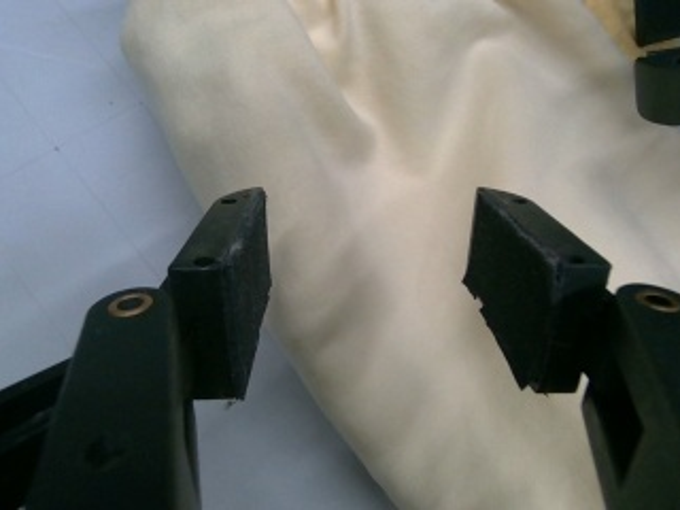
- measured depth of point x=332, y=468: 131 millimeters
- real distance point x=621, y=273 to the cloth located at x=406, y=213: 76 millimeters
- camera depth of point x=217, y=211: 97 millimeters
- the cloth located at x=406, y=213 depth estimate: 143 millimeters
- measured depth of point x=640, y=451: 60 millimeters
